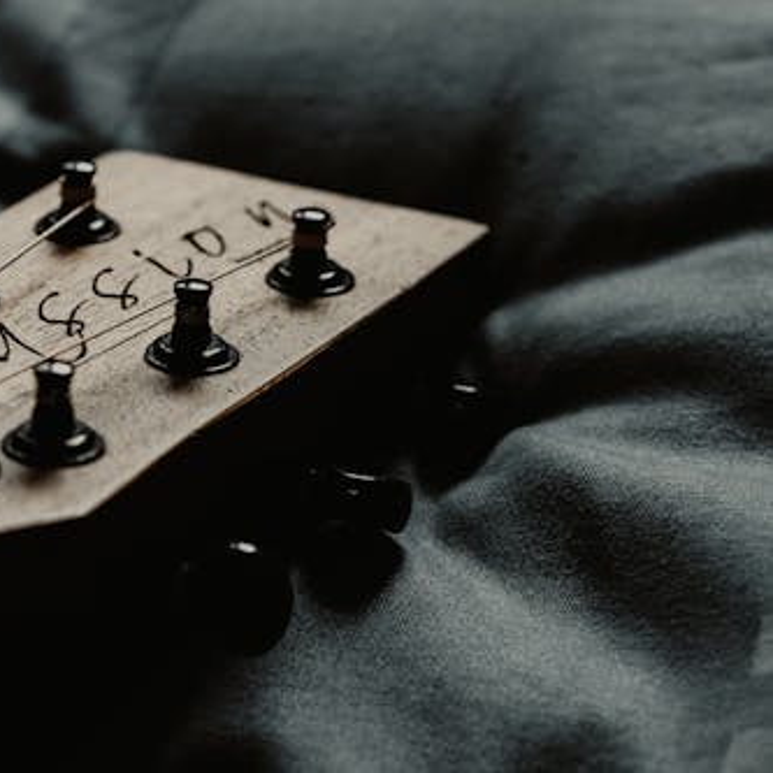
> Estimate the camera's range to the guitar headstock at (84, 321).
41.9 cm, roughly.
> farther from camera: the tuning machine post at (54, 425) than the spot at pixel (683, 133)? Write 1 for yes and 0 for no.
0
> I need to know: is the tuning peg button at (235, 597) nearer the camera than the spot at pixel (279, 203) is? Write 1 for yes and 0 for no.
1
